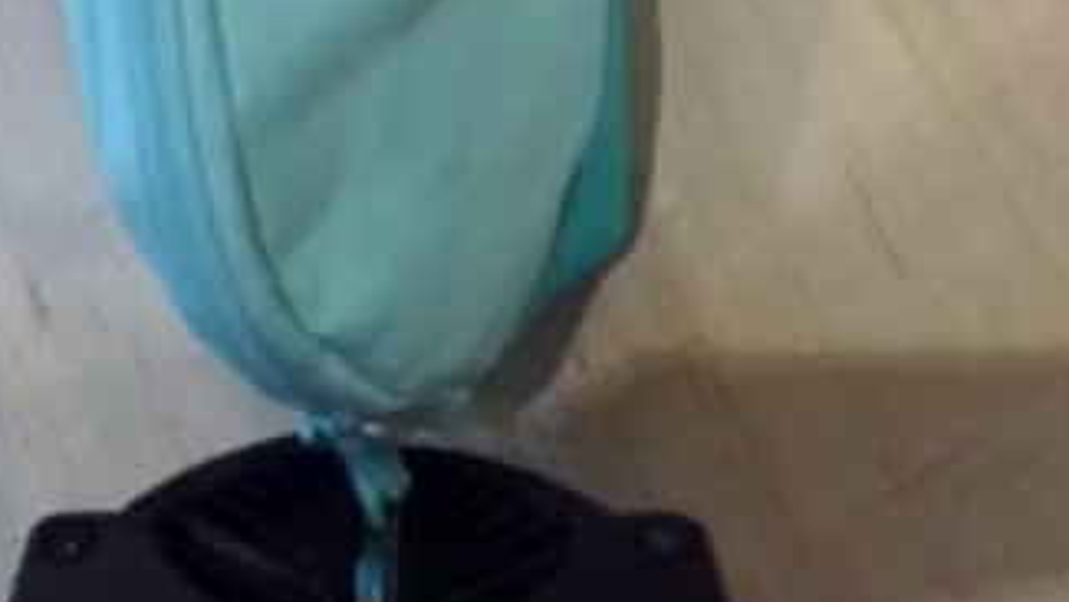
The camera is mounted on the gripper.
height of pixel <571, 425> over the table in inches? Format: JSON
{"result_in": 0.0}
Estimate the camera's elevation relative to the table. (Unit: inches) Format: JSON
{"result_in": 8.5}
